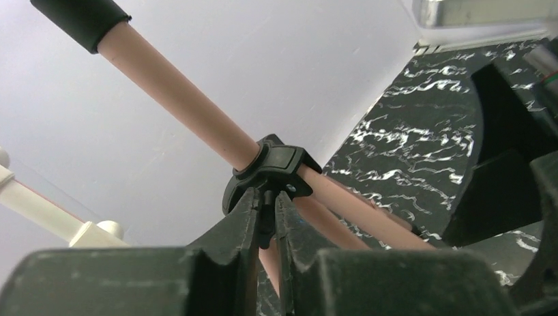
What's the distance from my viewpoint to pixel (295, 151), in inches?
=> 6.0
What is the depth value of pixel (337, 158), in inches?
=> 26.0
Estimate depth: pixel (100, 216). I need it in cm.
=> 54.4
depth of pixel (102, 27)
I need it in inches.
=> 4.8
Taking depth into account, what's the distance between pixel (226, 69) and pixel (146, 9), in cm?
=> 17.2
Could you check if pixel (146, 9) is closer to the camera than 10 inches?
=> No.
